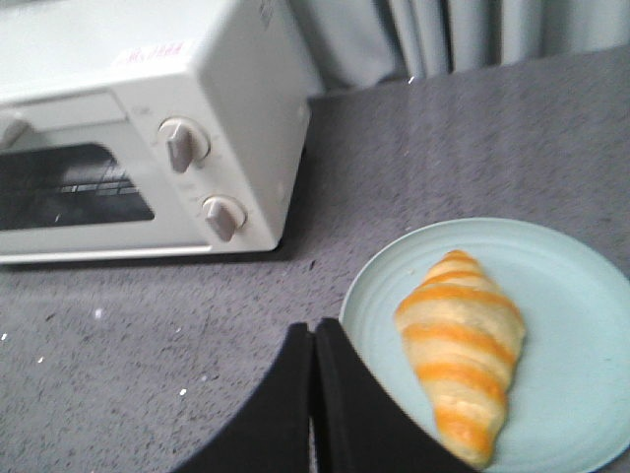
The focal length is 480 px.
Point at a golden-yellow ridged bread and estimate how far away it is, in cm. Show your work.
Position in the image: (460, 327)
Opposite edges: (434, 265), (501, 425)
Apparent span = sqrt((501 - 434)^2 + (425 - 265)^2) = 173 px
Real span ≈ 11.5 cm
Distance from the camera = focal length * real span / apparent span = 480 * 11.5 / 173 = 31.9 cm
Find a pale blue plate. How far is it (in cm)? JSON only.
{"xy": [567, 426], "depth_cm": 29.1}
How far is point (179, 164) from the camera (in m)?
0.330
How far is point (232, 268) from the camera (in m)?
0.456
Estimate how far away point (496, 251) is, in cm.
38.6
